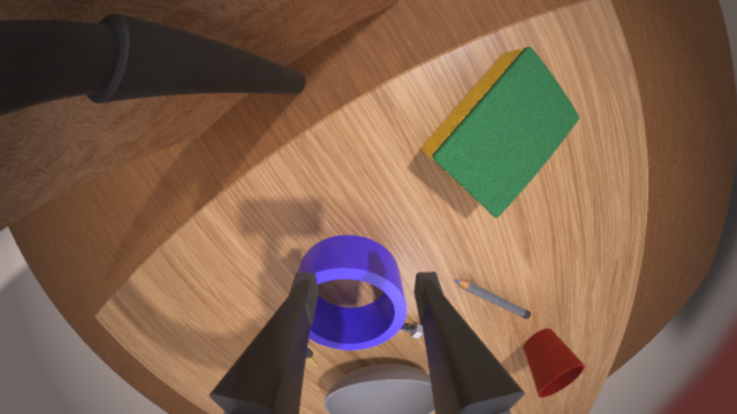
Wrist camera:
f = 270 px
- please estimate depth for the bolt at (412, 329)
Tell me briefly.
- Close to 26 centimeters.
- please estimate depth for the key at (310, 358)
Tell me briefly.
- Close to 29 centimeters.
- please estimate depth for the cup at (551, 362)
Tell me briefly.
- Close to 24 centimeters.
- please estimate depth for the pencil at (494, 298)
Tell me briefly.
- Close to 25 centimeters.
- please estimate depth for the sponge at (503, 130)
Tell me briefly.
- Close to 16 centimeters.
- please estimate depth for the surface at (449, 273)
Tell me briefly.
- Close to 24 centimeters.
